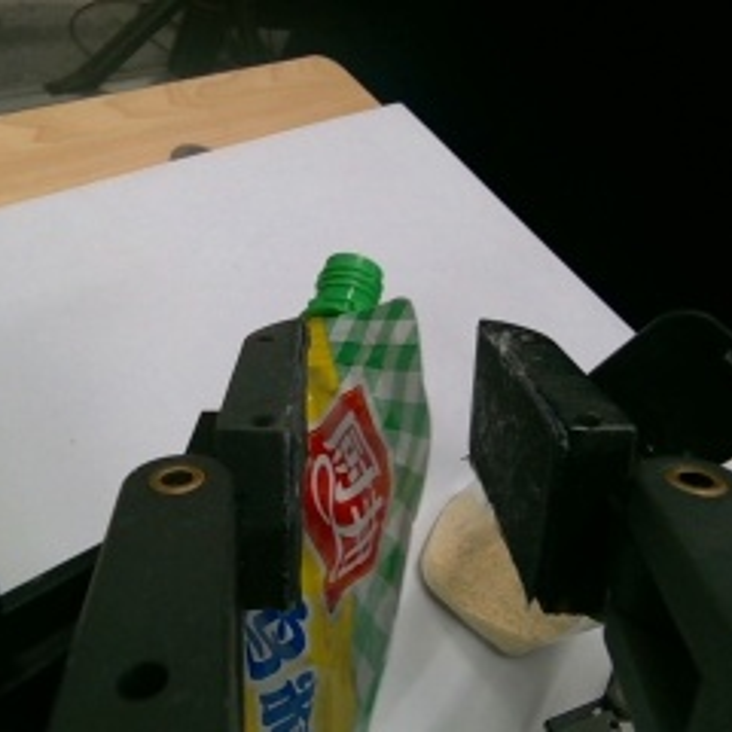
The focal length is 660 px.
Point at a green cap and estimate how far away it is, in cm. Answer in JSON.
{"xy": [352, 282], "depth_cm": 16.1}
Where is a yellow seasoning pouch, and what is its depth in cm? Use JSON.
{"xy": [318, 642], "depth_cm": 12.0}
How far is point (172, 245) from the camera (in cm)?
39.1
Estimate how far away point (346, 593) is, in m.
0.119
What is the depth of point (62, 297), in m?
0.336
